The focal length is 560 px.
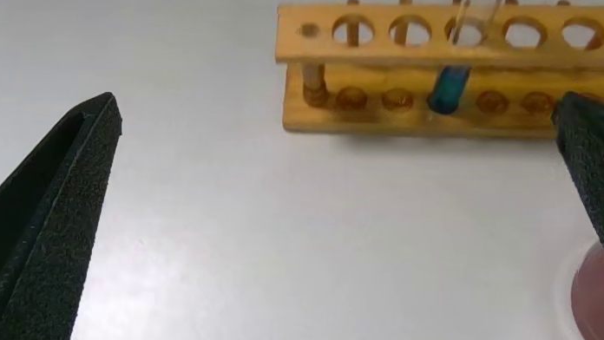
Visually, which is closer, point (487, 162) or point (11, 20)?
point (487, 162)

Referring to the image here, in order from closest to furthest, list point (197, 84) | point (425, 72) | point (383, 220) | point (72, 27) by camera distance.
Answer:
point (383, 220)
point (425, 72)
point (197, 84)
point (72, 27)

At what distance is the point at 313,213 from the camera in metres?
0.350

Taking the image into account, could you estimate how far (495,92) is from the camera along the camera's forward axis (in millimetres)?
362

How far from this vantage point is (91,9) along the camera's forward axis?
43.7cm

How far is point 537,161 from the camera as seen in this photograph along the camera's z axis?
13.97 inches

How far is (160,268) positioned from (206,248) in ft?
0.098

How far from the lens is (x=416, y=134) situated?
0.362 m

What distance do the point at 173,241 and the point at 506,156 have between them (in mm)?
215

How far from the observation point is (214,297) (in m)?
0.332

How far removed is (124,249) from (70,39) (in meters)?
0.182

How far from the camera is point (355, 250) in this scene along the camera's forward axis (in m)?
0.339

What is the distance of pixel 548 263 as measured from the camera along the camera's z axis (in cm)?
32.8

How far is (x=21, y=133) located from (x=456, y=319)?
1.028ft

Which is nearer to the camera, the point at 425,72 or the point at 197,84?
the point at 425,72

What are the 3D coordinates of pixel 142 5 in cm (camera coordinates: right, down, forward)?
(-12.7, -13.1, 43.5)

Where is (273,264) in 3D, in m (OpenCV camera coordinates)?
(-0.017, 0.056, 0.339)

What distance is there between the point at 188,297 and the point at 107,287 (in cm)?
5.1

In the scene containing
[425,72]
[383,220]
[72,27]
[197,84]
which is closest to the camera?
[383,220]

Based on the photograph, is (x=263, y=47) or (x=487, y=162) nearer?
(x=487, y=162)

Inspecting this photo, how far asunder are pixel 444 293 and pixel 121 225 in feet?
0.660

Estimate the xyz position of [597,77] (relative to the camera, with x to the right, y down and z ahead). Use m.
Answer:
(0.191, -0.060, 0.358)

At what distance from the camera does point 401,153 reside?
36.3 centimetres
